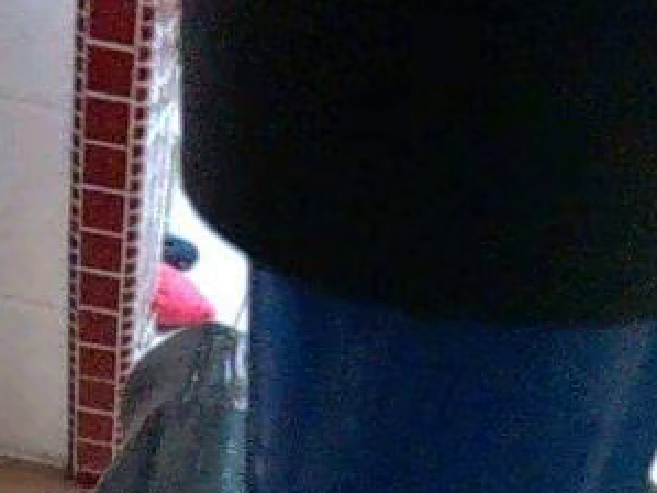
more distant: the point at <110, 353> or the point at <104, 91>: The point at <110, 353>
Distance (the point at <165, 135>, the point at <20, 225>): 7.2 inches
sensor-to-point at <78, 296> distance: 38.1 inches
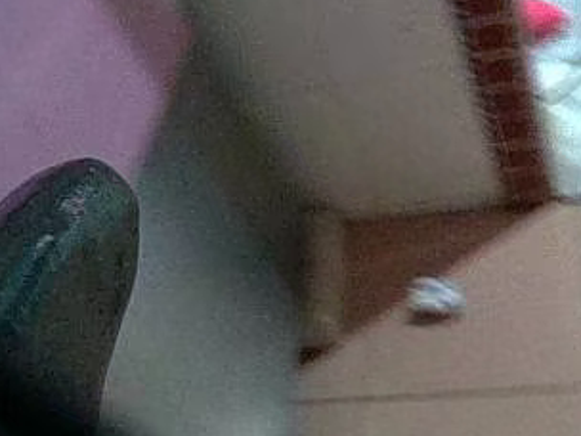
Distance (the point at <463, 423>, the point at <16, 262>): 34.4 inches
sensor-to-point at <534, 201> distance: 41.4 inches
